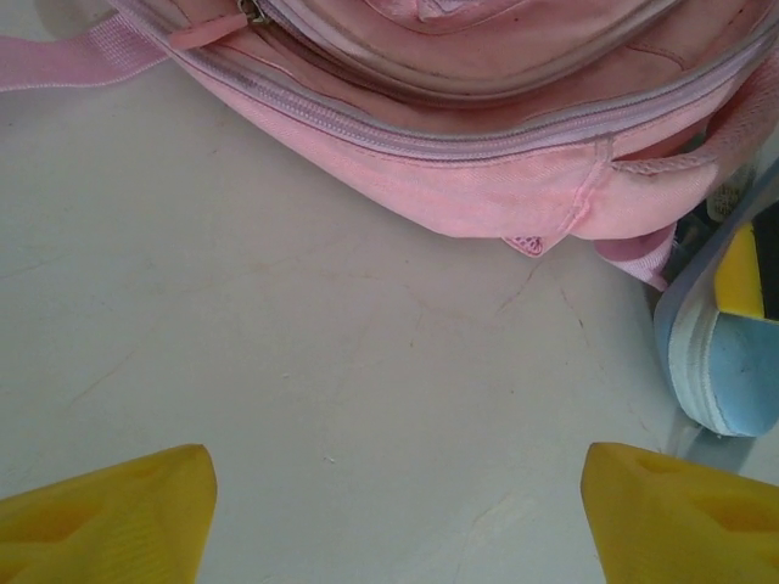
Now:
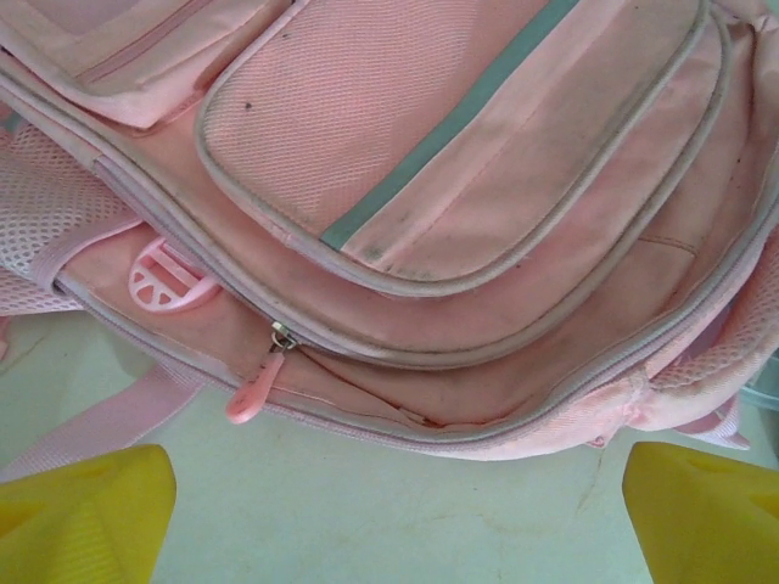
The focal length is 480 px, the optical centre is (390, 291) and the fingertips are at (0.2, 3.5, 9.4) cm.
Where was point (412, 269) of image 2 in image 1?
out of view
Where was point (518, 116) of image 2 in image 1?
out of view
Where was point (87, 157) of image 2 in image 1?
out of view
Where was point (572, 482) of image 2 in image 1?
[500, 285]
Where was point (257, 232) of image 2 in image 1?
out of view
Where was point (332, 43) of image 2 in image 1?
out of view
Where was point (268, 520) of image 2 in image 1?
[184, 223]
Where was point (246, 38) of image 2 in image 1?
out of view
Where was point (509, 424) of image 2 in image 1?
[476, 134]
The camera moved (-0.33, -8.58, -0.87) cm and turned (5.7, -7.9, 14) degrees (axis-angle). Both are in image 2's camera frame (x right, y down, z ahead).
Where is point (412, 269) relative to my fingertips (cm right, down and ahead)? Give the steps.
In image 1: out of view, so can't triangulate
Depth: about 16.8 cm
Right of the camera = (x - centre x) * depth / focal length = (412 - 390) * 16.8 / 480 = 0.8 cm
Down from the camera = (y - centre y) * depth / focal length = (269 - 291) * 16.8 / 480 = -0.8 cm
From the fingertips = (right, down, depth) - fingertips = (0.8, -0.8, 16.8) - (0.2, 3.5, 9.4) = (0.6, -4.3, 7.4) cm
If I closed now, would that point be between the fingertips? no
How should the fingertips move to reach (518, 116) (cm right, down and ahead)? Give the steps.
In image 1: out of view, so can't triangulate
Depth: about 18.8 cm
Right of the camera = (x - centre x) * depth / focal length = (518 - 390) * 18.8 / 480 = 5.0 cm
Down from the camera = (y - centre y) * depth / focal length = (116 - 291) * 18.8 / 480 = -6.9 cm
From the fingertips = (right, down, depth) - fingertips = (5.0, -6.9, 18.8) - (0.2, 3.5, 9.4) = (4.8, -10.4, 9.4) cm
If I closed now, would that point be between the fingertips? no
